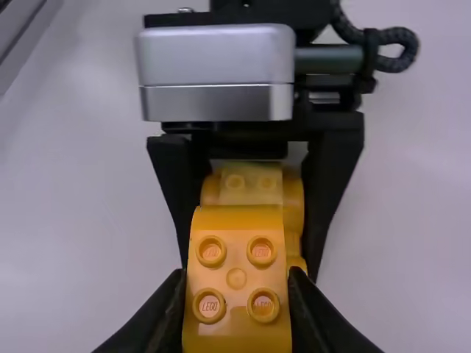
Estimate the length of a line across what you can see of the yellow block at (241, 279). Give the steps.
Real size ~ 3.1 cm
Edges: (187, 279), (285, 279)
Size in pixels = 285 - 187 = 98 px
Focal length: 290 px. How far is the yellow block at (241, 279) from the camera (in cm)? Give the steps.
Distance from the camera = focal length * real size / size in pixels = 290 * 3.1 / 98 = 9.2 cm
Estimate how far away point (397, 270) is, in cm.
15.9
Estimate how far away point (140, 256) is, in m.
0.176
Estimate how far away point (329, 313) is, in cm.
6.4
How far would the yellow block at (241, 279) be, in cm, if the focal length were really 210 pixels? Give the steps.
Distance from the camera = focal length * real size / size in pixels = 210 * 3.1 / 98 = 6.6 cm
